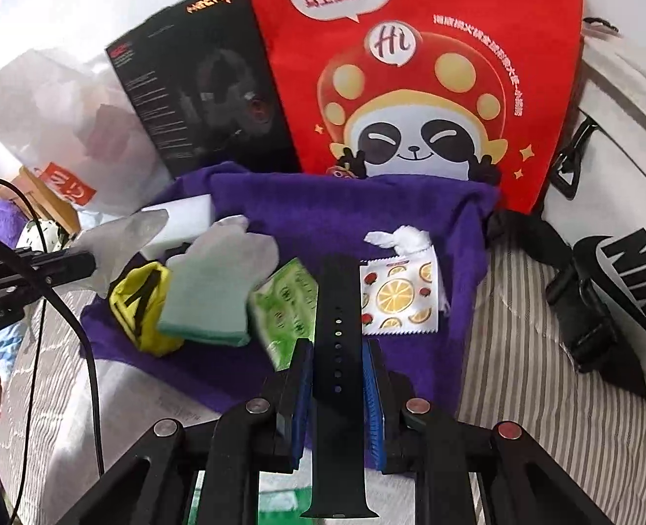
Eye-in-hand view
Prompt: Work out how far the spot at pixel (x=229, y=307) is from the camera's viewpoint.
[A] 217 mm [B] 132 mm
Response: [A]

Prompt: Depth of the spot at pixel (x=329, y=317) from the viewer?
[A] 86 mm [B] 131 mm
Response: [B]

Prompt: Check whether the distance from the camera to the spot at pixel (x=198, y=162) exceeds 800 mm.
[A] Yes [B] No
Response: [B]

